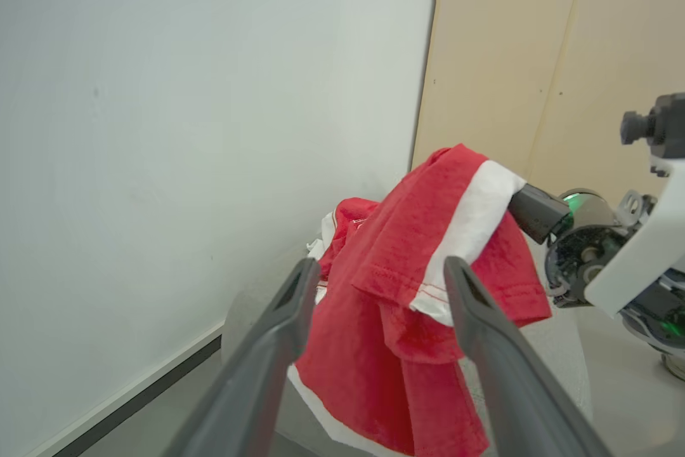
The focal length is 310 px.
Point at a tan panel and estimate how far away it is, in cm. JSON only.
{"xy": [538, 77], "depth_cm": 120.9}
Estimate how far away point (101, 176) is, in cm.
45.6
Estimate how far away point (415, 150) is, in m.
1.529
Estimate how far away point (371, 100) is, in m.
1.123
